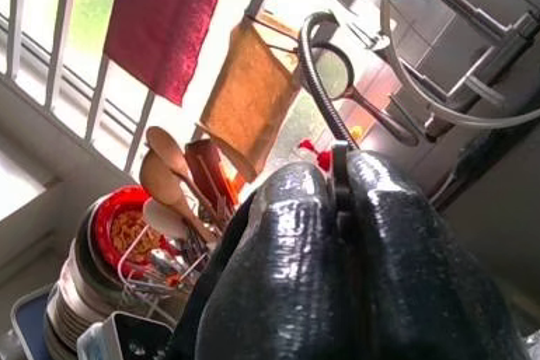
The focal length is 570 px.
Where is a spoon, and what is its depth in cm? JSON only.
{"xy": [154, 175], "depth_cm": 85.1}
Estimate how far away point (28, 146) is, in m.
1.108
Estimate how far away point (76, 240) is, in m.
0.886
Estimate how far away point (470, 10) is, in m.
0.561
